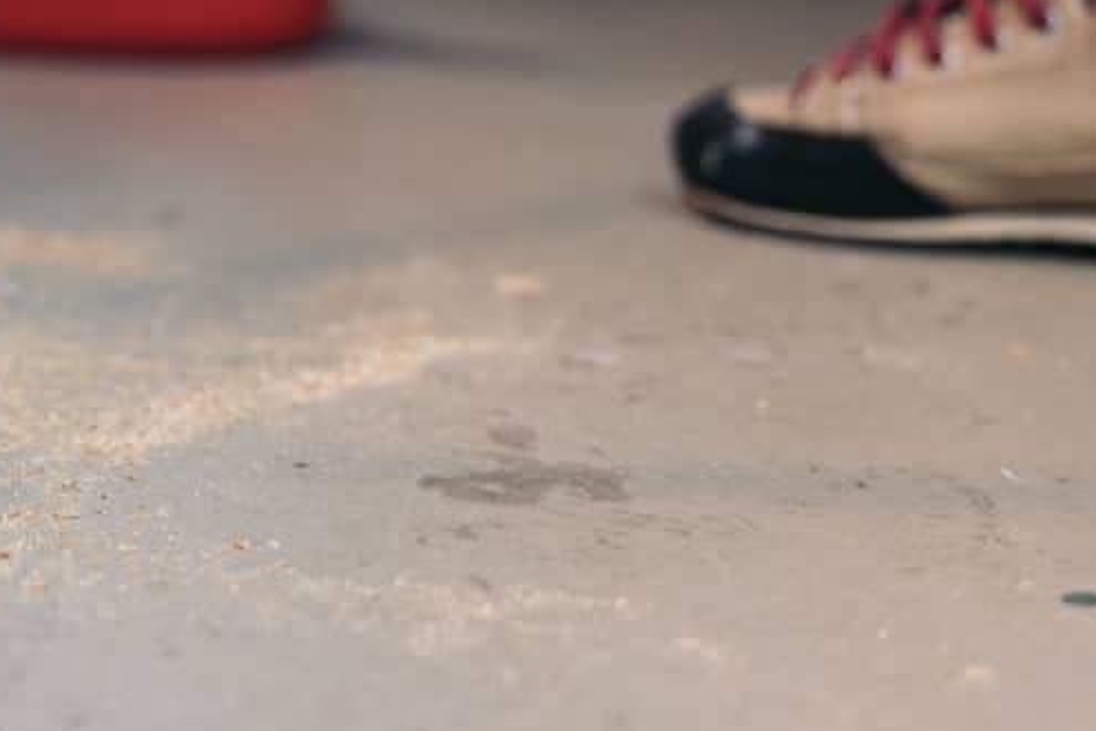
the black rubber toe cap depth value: 1.33 m.
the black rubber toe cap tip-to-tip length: 0.09 m.
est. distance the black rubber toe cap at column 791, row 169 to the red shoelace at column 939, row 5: 0.08 m.
